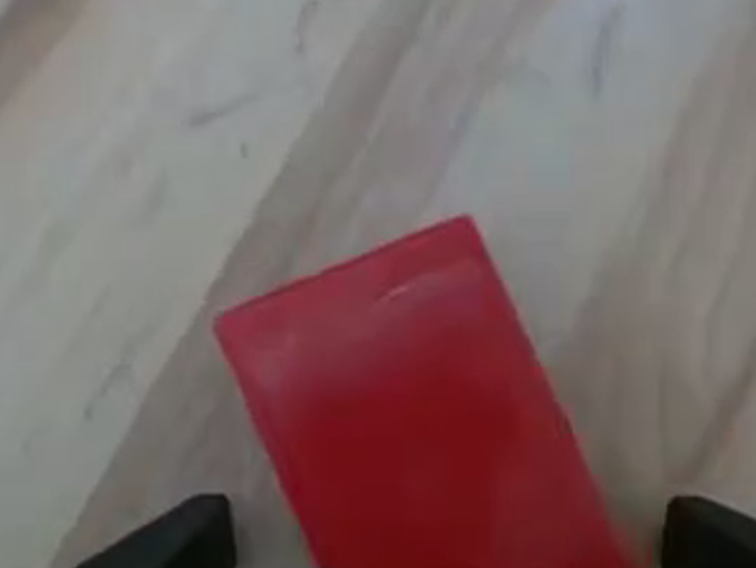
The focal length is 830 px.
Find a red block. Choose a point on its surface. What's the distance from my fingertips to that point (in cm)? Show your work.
Where the fingertips would meet: at (444, 525), depth: about 11.0 cm
Red block: at (444, 500), depth: about 9.4 cm
Forward = object depth - fingertip depth = 9.4 - 11.0 = -1.6 cm
Right of the fingertips: about -0.1 cm
Down from the fingertips: about -0.5 cm
Straight-line distance = sqrt(forward^2 + right^2 + down^2) = sqrt((-1.6)^2 + (-0.1)^2 + (-0.5)^2) = 1.7 cm
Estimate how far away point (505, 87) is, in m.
0.12
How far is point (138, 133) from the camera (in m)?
0.12
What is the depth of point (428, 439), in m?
0.10
